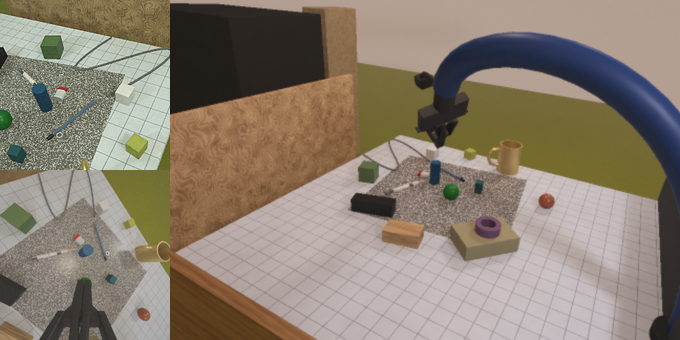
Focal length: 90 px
[request] which one is more distant the nut @ 107,252 or the pen @ 48,254
[reply] nut
[request] What depth would a depth sensor at the camera report for the spot at pixel 41,296 in cm? Number only.
[reply] 25.3
[request] If you measured from the camera, would the pencil @ 100,242 or the spot at pixel 26,243 be closer?
[reply] spot at pixel 26,243
[request] Please compute the straight-line distance between the pencil @ 100,242 and the spot at pixel 33,287. Give it in cm. Number only.
[reply] 23.9
